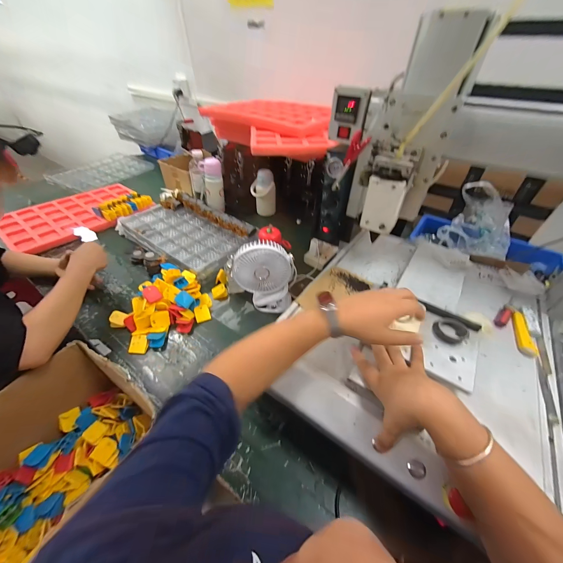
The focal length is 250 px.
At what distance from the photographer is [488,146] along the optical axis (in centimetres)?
77.7

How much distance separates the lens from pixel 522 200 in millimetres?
807

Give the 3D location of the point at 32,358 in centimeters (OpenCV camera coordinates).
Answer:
(-46.0, 14.2, 46.0)

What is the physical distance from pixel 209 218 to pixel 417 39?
30.46 inches

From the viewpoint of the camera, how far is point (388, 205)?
422mm

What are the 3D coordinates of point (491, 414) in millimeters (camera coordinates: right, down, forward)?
(319, 202, 379)

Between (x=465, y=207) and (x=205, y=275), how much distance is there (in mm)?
926

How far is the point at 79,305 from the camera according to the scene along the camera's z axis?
1.822 feet

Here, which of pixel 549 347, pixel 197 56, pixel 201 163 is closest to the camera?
pixel 549 347

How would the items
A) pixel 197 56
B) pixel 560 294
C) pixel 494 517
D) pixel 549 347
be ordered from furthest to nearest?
pixel 197 56, pixel 560 294, pixel 549 347, pixel 494 517

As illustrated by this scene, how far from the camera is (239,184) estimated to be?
3.595 ft

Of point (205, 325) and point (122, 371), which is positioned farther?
point (205, 325)

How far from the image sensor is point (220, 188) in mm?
1063

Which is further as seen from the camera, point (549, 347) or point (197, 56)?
point (197, 56)

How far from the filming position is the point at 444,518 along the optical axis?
308mm

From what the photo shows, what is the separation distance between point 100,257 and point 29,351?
0.254m

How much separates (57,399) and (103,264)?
12.45 inches

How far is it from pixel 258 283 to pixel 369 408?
0.389 metres

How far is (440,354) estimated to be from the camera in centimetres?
40.8

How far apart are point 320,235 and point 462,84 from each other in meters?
0.427

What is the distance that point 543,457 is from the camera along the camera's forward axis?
33.9cm

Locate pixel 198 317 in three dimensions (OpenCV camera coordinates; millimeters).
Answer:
(-225, 96, 676)

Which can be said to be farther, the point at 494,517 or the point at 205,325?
the point at 205,325
